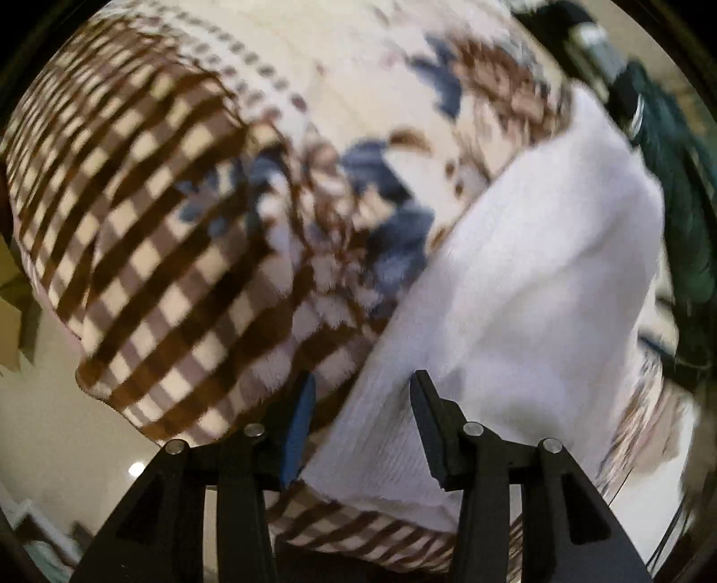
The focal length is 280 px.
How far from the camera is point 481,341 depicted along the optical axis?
0.454 feet

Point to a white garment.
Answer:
(529,278)

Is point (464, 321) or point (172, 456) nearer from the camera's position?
point (172, 456)

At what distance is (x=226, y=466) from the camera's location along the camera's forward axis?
0.197ft

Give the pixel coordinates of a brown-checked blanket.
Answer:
[148, 251]

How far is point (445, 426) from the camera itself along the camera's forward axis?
84 mm

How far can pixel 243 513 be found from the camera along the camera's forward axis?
46mm

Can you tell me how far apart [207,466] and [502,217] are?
0.558ft

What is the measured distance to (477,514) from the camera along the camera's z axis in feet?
0.150

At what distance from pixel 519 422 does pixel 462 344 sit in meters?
0.063

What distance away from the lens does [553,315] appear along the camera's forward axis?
0.138 meters

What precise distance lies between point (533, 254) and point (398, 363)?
0.098 metres

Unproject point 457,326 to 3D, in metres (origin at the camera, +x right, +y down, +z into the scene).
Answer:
(0.049, 0.011, 0.132)

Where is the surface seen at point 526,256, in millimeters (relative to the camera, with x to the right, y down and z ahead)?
(93, -27, 133)

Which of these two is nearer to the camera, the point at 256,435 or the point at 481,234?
the point at 256,435

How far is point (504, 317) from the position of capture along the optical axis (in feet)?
0.455

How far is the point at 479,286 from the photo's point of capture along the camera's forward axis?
0.430 feet

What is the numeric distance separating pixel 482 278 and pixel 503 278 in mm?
14
